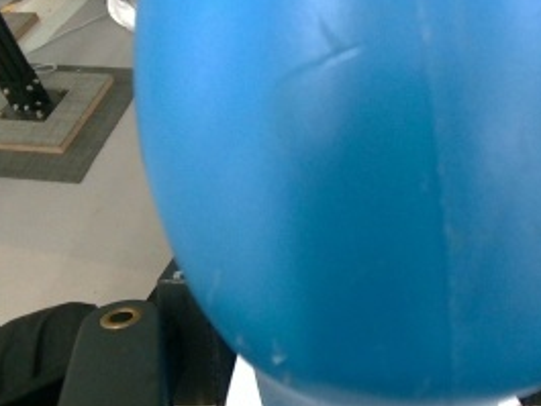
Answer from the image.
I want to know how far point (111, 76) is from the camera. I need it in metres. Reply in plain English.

Its depth is about 1.70 m.

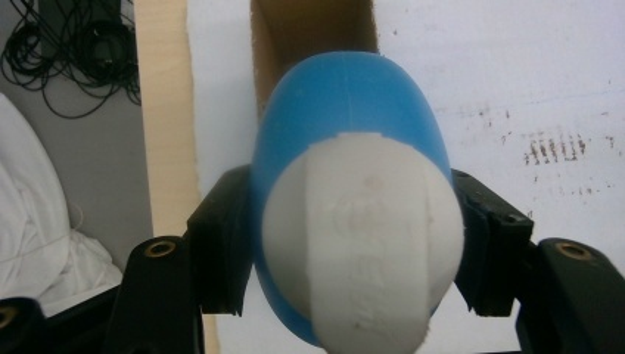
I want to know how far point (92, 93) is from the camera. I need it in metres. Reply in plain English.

Its depth is about 1.07 m.

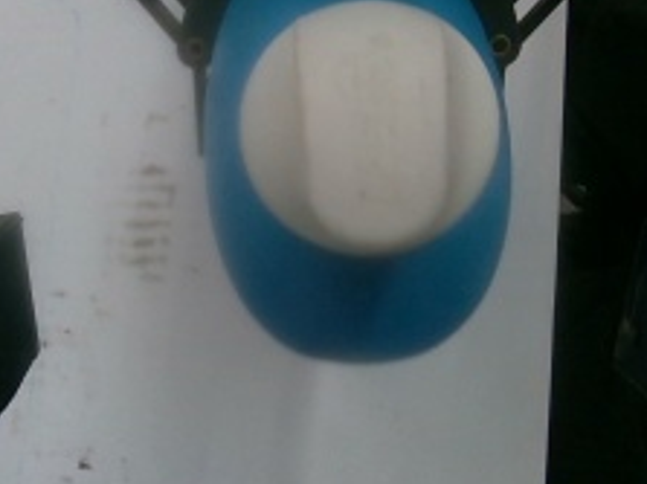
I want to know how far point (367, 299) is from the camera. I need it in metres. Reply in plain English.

Its depth is about 0.10 m.

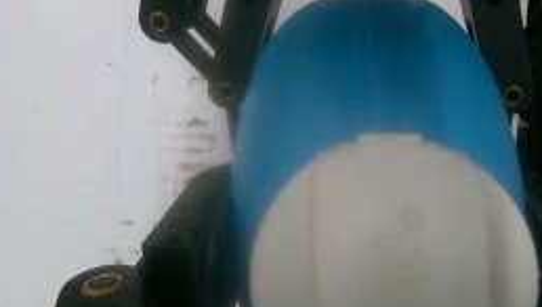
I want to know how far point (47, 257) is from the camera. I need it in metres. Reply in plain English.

Its depth is about 0.38 m.

